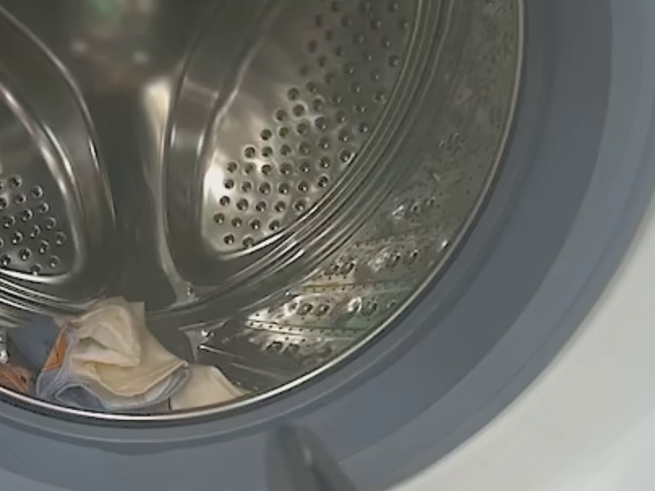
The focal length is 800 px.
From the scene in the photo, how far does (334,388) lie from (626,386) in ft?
0.376

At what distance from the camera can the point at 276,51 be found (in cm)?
57.5

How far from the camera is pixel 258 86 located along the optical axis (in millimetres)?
583

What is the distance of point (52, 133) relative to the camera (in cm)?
54.0

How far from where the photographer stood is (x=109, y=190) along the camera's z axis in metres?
0.573

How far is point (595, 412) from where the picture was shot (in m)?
0.347

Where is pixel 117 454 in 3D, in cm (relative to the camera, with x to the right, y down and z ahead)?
(-9.1, 9.3, 33.8)

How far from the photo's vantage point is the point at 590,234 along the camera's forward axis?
0.303 metres

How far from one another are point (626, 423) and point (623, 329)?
0.155 feet

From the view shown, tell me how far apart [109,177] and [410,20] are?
0.234 meters

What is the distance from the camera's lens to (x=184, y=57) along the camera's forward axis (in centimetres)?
55.5

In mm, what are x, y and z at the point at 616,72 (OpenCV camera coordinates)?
(88, -53, 278)

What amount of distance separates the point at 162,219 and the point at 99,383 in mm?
212

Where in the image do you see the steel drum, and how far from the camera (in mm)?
(132, 101), 555 mm

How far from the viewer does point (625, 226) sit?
0.306 meters
